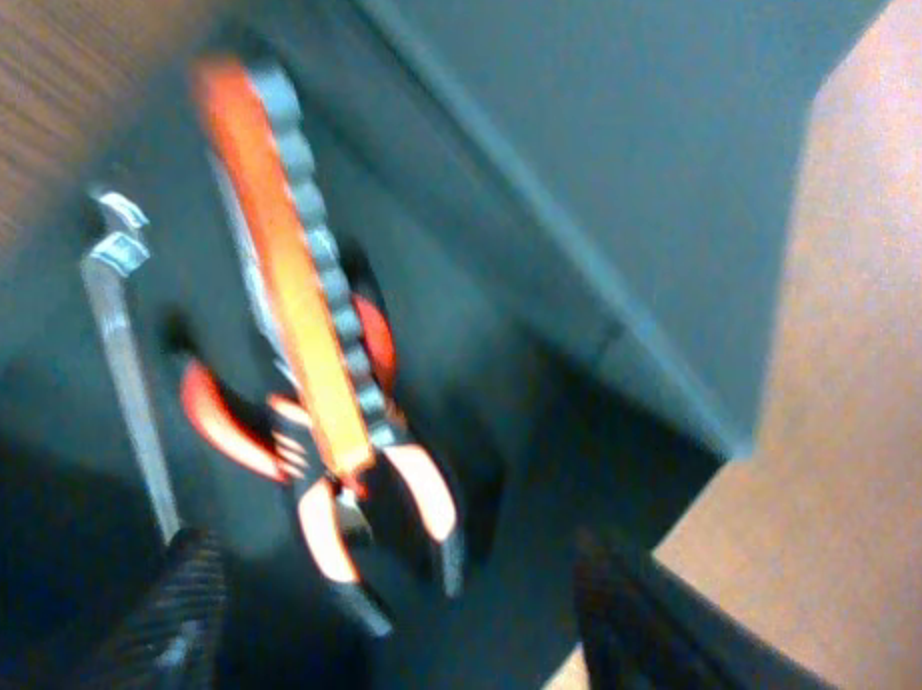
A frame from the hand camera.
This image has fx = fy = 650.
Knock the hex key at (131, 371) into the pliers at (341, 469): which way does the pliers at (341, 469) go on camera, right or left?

Right.

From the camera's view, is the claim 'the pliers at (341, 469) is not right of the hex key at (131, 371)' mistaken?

Yes.

